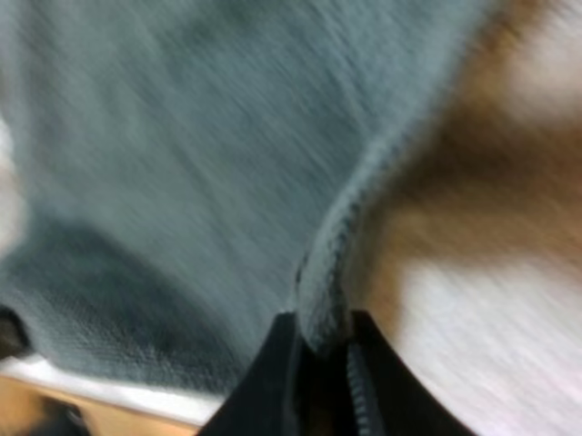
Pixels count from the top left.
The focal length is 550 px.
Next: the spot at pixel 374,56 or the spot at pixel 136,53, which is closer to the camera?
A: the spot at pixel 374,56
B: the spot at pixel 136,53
A
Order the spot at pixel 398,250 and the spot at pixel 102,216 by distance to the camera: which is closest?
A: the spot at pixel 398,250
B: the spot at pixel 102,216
A
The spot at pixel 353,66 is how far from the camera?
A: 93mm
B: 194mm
B
